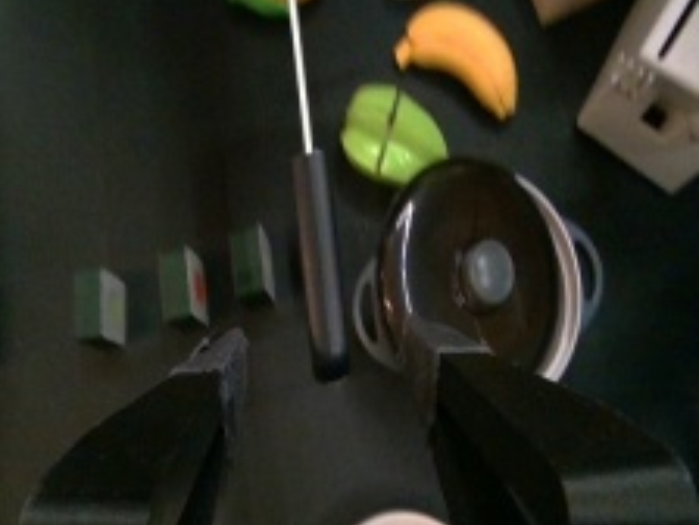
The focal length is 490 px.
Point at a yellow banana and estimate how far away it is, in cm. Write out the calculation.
Position in the image: (457, 39)
Endpoints: (408, 23), (517, 78)
Size in pixels = √((517 - 408)² + (78 - 23)²) = 122 px
Real size ≈ 8.7 cm
Depth = focal length × real size / size in pixels = 490 × 8.7 / 122 = 34.9 cm
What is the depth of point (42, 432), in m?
0.375
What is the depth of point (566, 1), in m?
0.365
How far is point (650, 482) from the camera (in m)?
0.072
